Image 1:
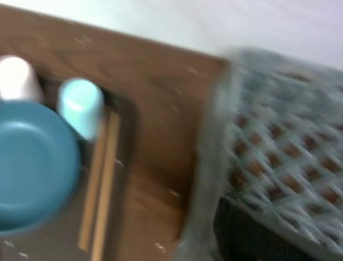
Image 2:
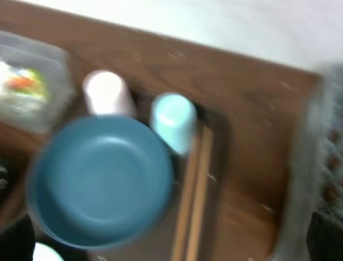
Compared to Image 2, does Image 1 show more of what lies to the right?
yes

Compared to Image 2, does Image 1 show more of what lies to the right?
yes

